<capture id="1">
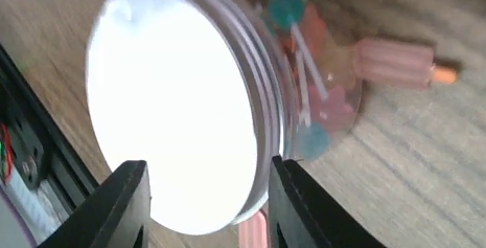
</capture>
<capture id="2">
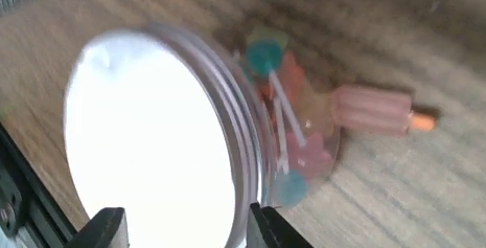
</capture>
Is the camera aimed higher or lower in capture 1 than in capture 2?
lower
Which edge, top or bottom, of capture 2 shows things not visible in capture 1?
top
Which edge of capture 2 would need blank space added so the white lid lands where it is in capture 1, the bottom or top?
bottom
